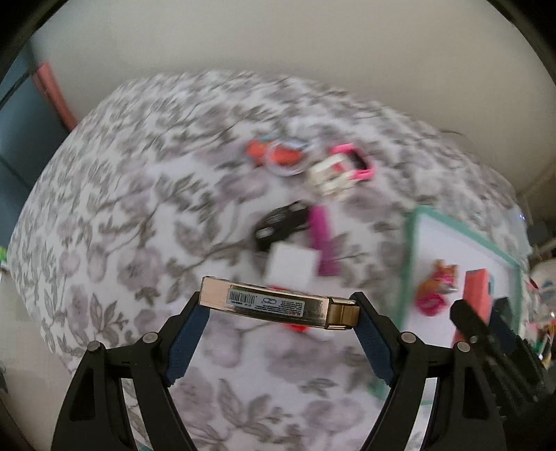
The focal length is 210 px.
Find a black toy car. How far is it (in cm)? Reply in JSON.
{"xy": [281, 223], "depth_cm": 21.2}
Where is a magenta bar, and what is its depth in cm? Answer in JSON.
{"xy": [323, 239], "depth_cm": 22.8}
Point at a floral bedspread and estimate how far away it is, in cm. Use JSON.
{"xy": [139, 208], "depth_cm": 25.0}
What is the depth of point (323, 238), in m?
0.228
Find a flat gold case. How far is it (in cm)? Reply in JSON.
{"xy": [278, 302], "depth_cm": 9.9}
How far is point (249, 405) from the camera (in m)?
0.167
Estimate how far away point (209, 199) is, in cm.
25.6
